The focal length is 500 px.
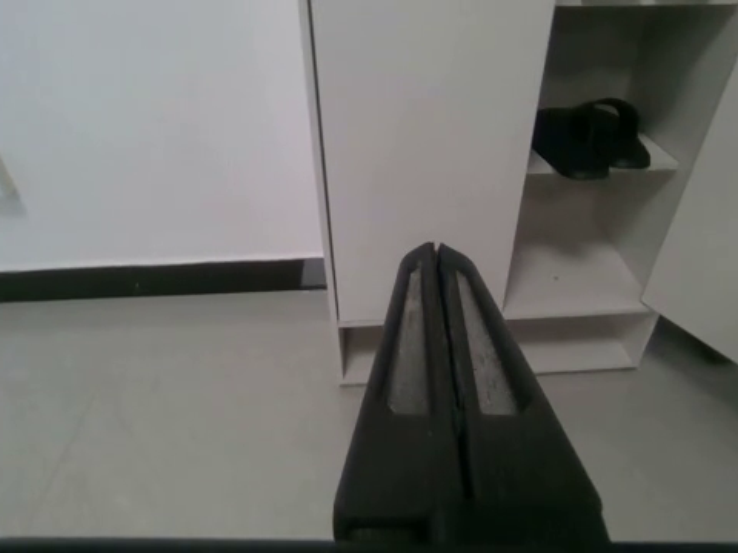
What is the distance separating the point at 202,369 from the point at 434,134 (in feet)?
1.857

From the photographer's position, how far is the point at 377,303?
0.702 meters

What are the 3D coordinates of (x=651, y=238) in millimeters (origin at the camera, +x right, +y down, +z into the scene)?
(431, -58, 751)

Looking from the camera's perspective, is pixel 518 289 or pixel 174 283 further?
pixel 174 283

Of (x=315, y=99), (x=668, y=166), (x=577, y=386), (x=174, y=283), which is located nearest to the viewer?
(x=315, y=99)

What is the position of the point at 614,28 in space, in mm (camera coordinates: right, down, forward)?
(378, -383, 763)

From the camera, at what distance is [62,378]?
86.4 centimetres

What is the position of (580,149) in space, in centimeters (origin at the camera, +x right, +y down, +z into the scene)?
(29.1, -17.5, 68.5)

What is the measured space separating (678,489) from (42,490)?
88.7 centimetres

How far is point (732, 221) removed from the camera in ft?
1.979

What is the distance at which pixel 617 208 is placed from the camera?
85.7cm

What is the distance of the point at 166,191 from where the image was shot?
0.886 metres

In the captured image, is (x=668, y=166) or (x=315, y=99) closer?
(x=315, y=99)

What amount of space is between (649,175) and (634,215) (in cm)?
7.6

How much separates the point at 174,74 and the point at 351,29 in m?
0.402

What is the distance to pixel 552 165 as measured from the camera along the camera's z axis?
674 mm

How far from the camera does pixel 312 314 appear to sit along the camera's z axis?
0.961 m

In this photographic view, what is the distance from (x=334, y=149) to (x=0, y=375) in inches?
28.62

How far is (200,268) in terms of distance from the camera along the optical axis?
972 mm

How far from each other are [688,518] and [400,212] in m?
0.562

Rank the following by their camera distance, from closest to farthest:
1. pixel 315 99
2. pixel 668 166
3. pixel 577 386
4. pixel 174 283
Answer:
1. pixel 315 99
2. pixel 668 166
3. pixel 577 386
4. pixel 174 283

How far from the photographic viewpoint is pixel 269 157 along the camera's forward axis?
0.860m
